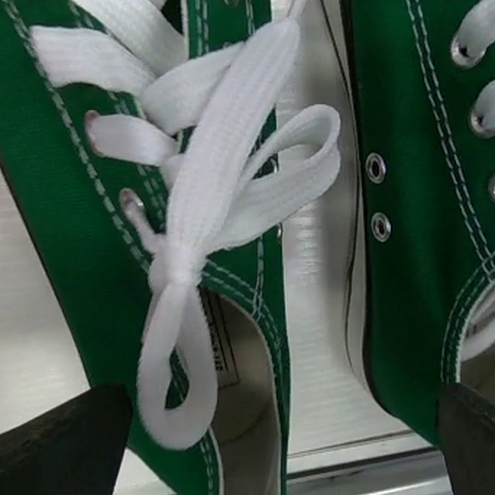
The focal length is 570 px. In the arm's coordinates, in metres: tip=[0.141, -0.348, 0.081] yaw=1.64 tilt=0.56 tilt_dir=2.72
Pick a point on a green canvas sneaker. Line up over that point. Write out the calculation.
Green canvas sneaker: at (123, 91)
Spot straight below the gripper: (275, 382)
Offset right in the image ≈ -0.030 m
Offset up in the image ≈ 0.073 m
Image right, in the arm's axes = (cos(yaw), sin(yaw)) = (cos(1.64), sin(1.64)) = (-0.069, 0.998)
Image up, in the arm's axes = (-sin(yaw), cos(yaw)) = (-0.998, -0.069)
Move = offset right × image right + offset up × image up = -0.030 × (-0.069, 0.998) + 0.073 × (-0.998, -0.069) = (-0.071, -0.035) m
Goal = tip + move = (0.141, -0.348) + (-0.071, -0.035) = (0.070, -0.383) m
Distance to move = √((-0.071)² + (-0.035)²) = 0.079 m
Lined up to begin with (within 0.02 m)? 0.079 ≥ 0.02, so no
